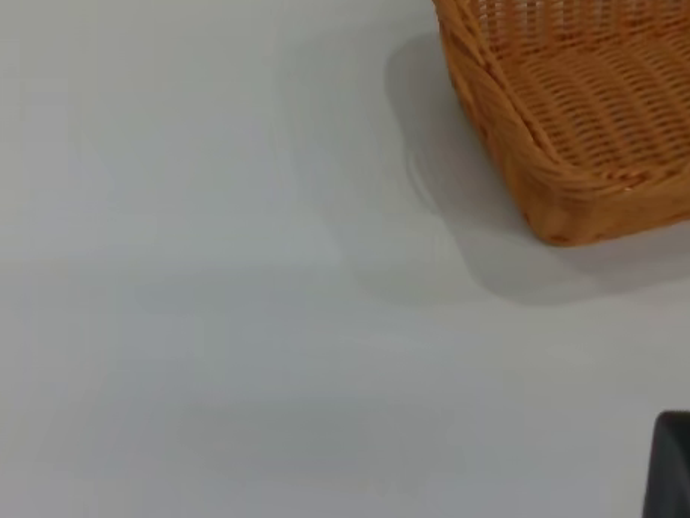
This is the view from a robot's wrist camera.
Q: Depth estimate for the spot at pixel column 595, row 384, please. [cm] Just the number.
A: 43.5
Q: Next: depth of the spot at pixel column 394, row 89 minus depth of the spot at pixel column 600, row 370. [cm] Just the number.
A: 9.7
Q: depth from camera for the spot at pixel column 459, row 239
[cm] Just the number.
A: 47.9
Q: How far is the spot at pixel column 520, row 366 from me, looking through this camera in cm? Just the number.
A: 43.9
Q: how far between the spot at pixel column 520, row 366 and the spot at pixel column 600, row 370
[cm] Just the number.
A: 3.8
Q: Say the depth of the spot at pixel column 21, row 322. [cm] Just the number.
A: 44.1
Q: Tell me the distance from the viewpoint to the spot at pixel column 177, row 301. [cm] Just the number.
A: 45.0
